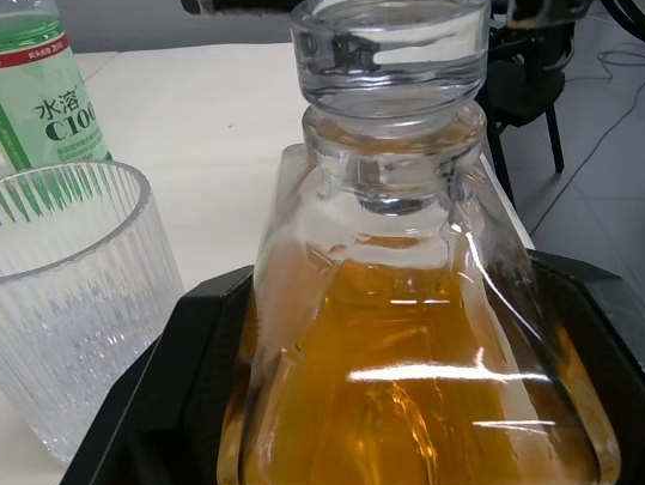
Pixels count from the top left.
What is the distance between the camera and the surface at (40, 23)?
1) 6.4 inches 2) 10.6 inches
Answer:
2) 10.6 inches
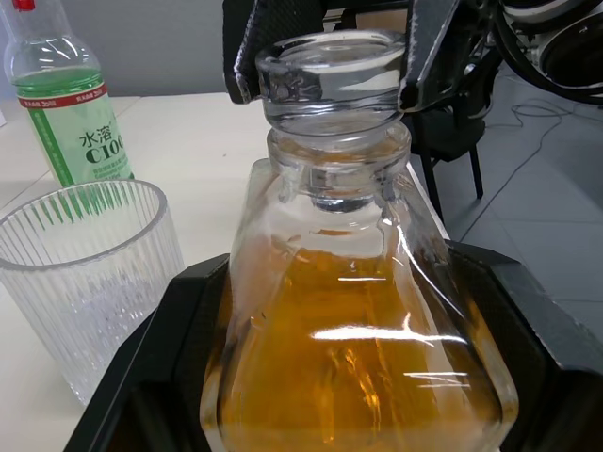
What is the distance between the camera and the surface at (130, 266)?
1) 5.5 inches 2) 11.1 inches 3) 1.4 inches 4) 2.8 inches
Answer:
1) 5.5 inches
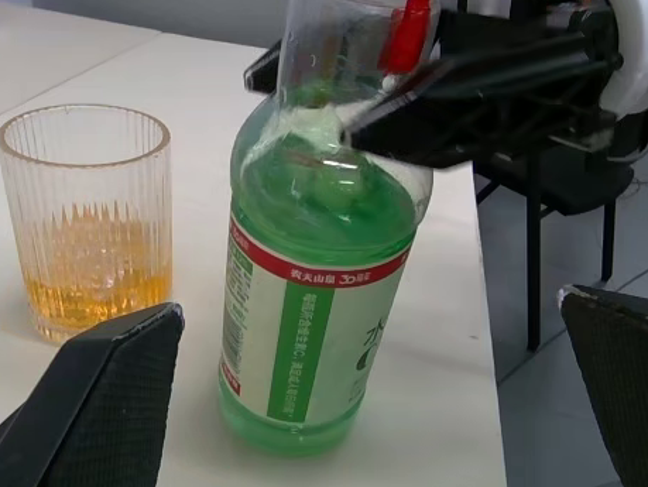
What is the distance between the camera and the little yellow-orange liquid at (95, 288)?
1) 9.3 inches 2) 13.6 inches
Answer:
1) 9.3 inches
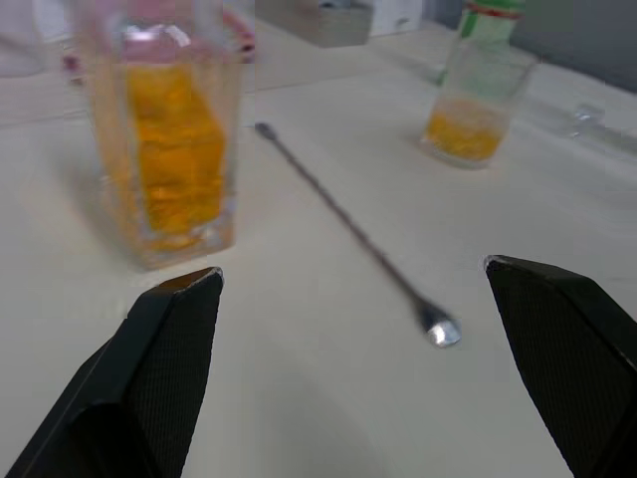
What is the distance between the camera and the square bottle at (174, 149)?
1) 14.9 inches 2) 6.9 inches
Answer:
2) 6.9 inches
